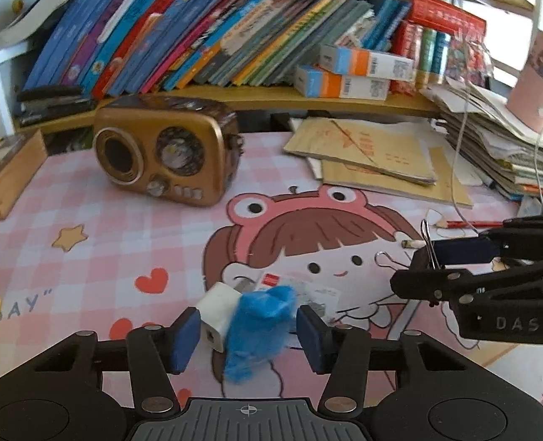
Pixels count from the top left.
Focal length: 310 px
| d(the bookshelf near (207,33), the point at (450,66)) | 42 cm. |
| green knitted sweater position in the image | Green knitted sweater not found. |
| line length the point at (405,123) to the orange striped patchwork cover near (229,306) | Not found. |
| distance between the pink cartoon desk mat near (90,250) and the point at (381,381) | 24 cm. |
